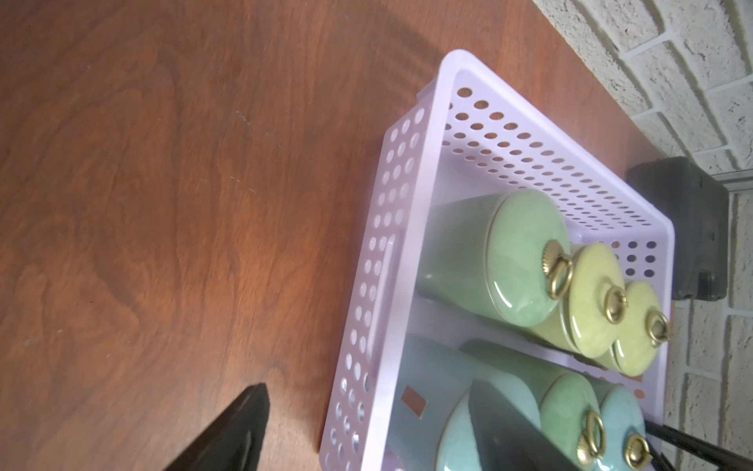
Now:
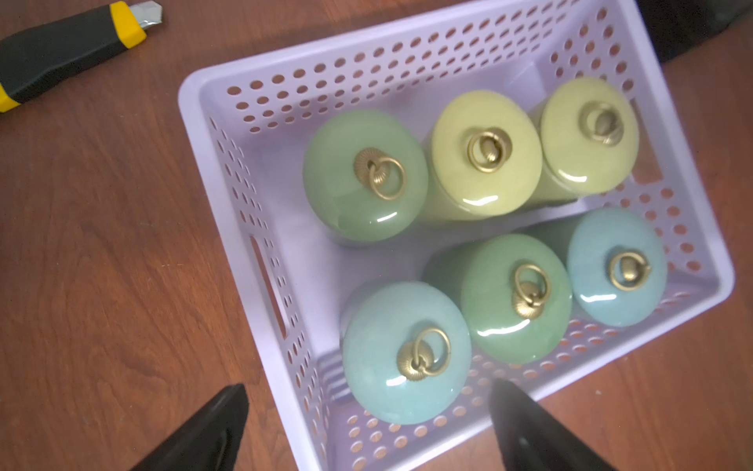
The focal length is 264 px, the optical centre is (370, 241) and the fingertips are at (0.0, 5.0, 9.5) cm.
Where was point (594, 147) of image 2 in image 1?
[645, 340]
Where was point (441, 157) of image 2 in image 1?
[581, 284]
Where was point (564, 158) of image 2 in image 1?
[627, 336]
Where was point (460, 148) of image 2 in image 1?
[596, 288]
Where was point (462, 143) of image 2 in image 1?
[601, 285]
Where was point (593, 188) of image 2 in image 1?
[625, 369]
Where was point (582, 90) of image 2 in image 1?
[652, 294]
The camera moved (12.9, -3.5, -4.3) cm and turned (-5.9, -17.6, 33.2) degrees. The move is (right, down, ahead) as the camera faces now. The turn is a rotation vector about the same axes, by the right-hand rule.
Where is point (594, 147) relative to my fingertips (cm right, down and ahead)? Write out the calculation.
Match in image 1: (645, 340)
Lens distortion: small
With the camera's turn undone = (645, 340) rotated by (5.9, 17.6, -33.2) degrees = (914, 67)
Shift in x = 914 - 594 = 320 px
Pixels from centre = 914 - 370 = 544 px
Depth = (focal length × move right - pixels from centre × move ahead) / shift = (264 × 12.9 - 544 × (-4.3)) / 320 = (3405.6 - (-2339.2)) / 320 = 5744.8 / 320 = 18.0 cm
Right of the camera ≈ 15.3 cm
Down from the camera ≈ -6.0 cm
From the fingertips = (right, down, depth) - fingertips = (15.3, -6.0, 18.0) - (0.0, 5.0, 9.5) = (15.3, -11.0, 8.5) cm
Would closing now pinch that exact spot? no
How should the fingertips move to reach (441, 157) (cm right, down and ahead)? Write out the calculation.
Match in image 1: (581, 284)
Lens distortion: small
With the camera's turn undone = (581, 284) rotated by (5.9, 17.6, -33.2) degrees = (740, 66)
Shift in x = 740 - 441 = 299 px
Pixels from centre = 740 - 370 = 370 px
Depth = (focal length × move right - pixels from centre × move ahead) / shift = (264 × 12.9 - 370 × (-4.3)) / 299 = (3405.6 - (-1591)) / 299 = 4996.6 / 299 = 16.7 cm
Right of the camera ≈ 4.5 cm
Down from the camera ≈ -5.0 cm
From the fingertips = (right, down, depth) - fingertips = (4.5, -5.0, 16.7) - (0.0, 5.0, 9.5) = (4.5, -10.0, 7.2) cm
Would closing now pinch that exact spot? no
